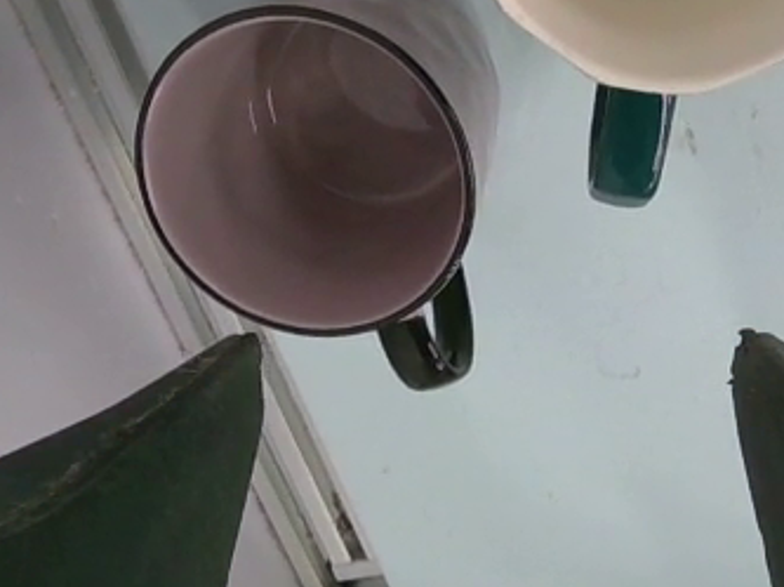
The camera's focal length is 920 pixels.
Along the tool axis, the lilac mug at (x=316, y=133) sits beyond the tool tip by 15 cm.
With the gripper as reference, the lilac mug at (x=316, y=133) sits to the left.
